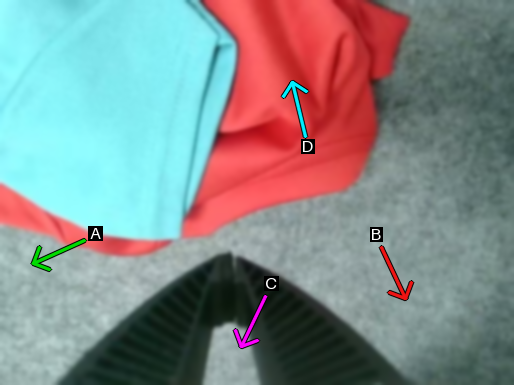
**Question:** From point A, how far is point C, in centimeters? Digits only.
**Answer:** 13.7

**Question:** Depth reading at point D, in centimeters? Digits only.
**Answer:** 17.8

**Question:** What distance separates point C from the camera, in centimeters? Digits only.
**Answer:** 26.3

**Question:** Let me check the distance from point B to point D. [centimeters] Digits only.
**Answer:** 13.9

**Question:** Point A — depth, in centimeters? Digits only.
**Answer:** 27.5

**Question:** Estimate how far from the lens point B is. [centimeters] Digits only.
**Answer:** 24.4

